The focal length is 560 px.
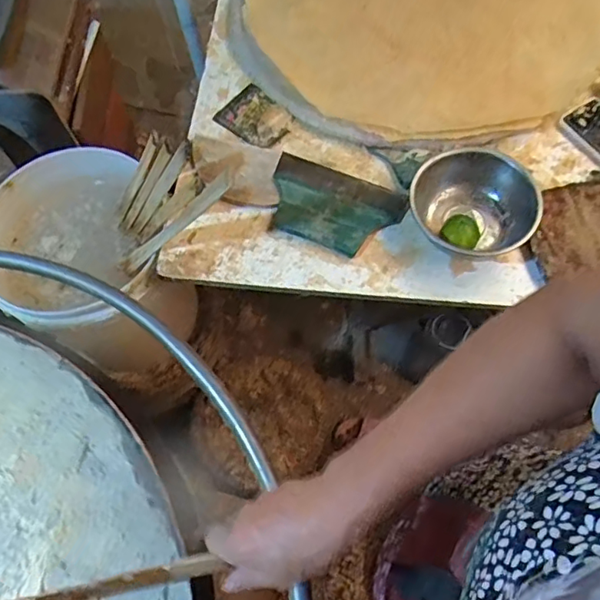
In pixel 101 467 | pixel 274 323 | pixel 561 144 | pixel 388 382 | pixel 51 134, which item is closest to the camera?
pixel 101 467

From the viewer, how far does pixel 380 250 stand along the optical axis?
0.78 m

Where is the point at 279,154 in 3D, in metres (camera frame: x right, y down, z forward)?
(-0.032, -0.221, 0.853)

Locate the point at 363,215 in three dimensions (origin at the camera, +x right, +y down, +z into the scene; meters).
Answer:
(0.090, -0.119, 0.792)

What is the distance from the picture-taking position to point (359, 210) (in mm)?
795

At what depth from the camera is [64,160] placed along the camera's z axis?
87.5 cm

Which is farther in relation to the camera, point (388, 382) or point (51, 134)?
point (388, 382)

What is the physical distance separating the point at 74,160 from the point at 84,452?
0.53 metres

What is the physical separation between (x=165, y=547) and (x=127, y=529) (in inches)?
1.43

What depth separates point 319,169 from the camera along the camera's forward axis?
83.9 centimetres

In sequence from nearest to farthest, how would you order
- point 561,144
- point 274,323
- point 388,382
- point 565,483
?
point 565,483 < point 561,144 < point 388,382 < point 274,323

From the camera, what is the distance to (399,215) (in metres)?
0.81

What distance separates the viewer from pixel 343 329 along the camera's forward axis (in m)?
1.45

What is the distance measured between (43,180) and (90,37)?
0.58 metres

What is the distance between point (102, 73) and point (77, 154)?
2.068 ft

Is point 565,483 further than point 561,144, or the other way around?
point 561,144

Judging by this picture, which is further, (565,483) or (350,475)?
(350,475)

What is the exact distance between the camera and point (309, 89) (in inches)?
37.87

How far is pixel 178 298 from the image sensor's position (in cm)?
102.8

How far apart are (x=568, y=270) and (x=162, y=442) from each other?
2.538 ft

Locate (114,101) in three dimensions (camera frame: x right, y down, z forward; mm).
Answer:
(-482, -516, 1450)

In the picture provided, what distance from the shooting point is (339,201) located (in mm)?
797

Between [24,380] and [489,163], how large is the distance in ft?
2.08
